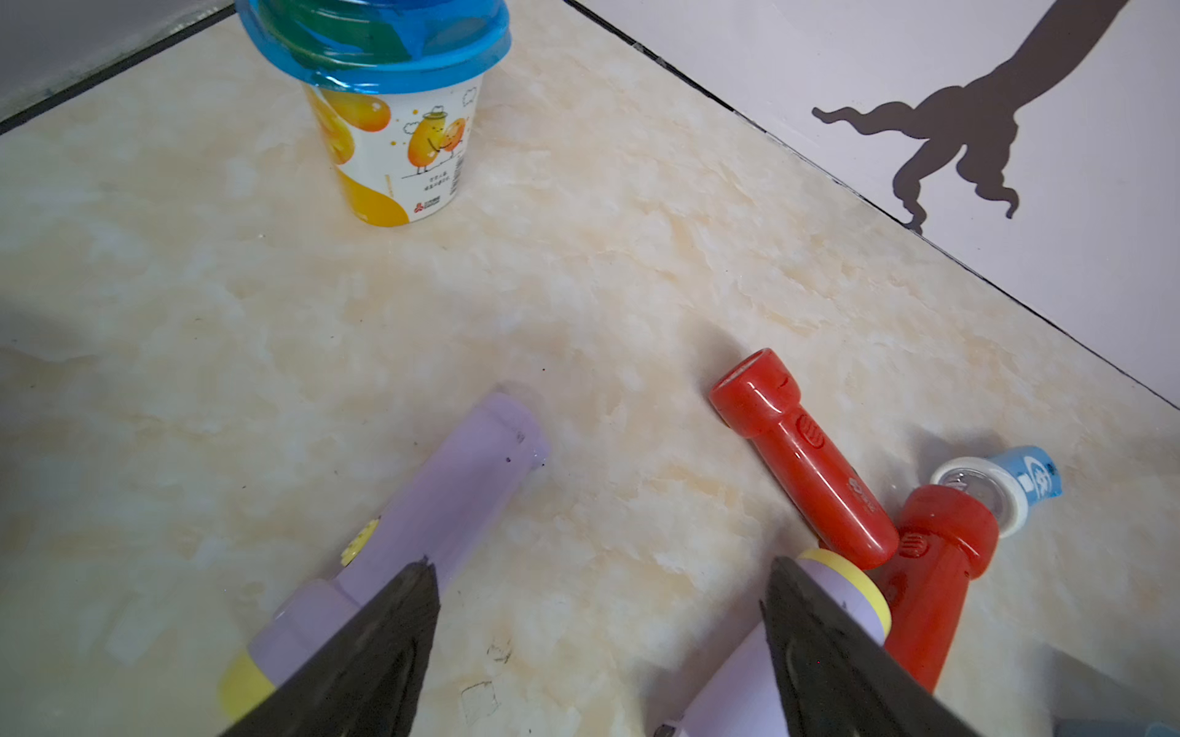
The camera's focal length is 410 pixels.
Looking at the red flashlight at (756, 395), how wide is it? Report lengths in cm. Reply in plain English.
The width across the red flashlight at (756, 395) works out to 3.5 centimetres.
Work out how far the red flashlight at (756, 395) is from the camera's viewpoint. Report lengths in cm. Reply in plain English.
Measured from the camera, the red flashlight at (756, 395) is 22.4 centimetres away.
